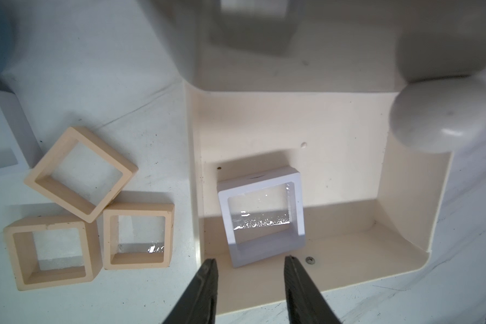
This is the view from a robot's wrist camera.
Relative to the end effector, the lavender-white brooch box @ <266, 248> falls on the right.
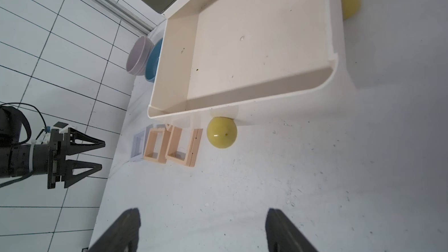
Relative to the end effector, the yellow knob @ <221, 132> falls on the right.
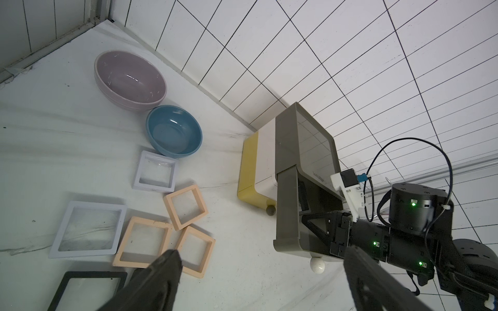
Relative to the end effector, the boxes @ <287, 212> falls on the right.
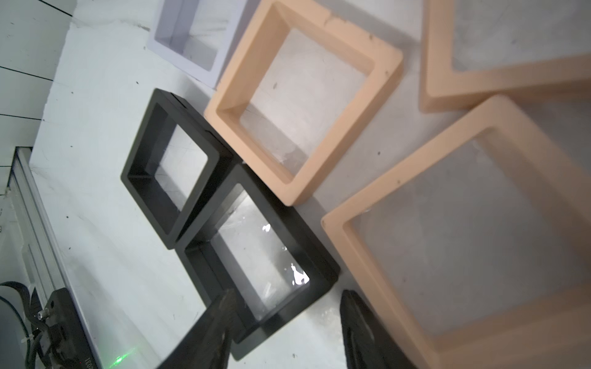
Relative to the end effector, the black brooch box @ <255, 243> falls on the left.
